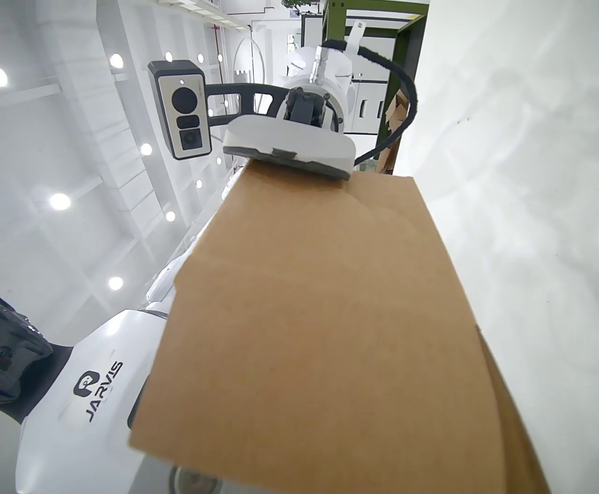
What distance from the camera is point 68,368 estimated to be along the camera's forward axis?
27.7cm

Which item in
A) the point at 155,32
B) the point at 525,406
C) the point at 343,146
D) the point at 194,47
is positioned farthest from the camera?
the point at 194,47

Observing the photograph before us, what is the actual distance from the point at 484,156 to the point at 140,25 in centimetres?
538.8

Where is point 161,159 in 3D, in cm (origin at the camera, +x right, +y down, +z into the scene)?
(-270.2, -142.2, 426.1)

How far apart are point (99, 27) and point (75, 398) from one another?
5130 millimetres

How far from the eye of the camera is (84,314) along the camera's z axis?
315.9cm

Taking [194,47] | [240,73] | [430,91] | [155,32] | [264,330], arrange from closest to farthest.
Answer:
[264,330]
[430,91]
[155,32]
[194,47]
[240,73]

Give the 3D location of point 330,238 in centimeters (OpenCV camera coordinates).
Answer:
(0.9, 0.2, 6.7)

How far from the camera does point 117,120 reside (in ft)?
11.244

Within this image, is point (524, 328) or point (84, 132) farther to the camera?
point (84, 132)

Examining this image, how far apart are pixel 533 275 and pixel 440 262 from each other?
0.249 metres

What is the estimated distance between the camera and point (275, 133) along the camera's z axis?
0.096m

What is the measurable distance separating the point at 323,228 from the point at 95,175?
4739 mm

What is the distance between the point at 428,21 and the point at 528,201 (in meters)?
0.379

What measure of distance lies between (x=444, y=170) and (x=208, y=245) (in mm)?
405

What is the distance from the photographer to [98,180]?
133.89 inches

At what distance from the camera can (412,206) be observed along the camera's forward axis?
8.7 centimetres

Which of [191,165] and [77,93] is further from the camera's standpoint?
[191,165]

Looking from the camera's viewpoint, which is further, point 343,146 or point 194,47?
point 194,47

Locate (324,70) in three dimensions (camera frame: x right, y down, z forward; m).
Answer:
(0.022, -0.142, 0.192)

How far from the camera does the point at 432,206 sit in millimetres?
395

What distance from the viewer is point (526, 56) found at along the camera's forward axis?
0.665ft

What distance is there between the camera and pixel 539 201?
0.671ft
